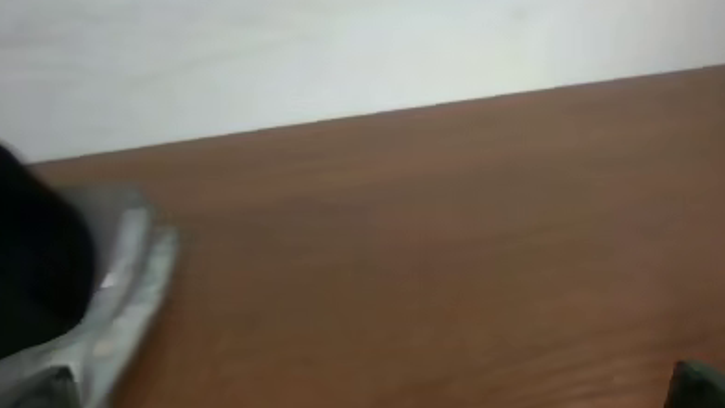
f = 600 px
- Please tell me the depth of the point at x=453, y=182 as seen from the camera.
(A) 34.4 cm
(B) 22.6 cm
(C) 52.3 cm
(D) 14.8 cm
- C
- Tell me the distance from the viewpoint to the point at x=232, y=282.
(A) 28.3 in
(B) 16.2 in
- B
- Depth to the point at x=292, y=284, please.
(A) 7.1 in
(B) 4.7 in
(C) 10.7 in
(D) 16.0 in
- D
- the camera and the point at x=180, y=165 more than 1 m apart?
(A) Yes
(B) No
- B
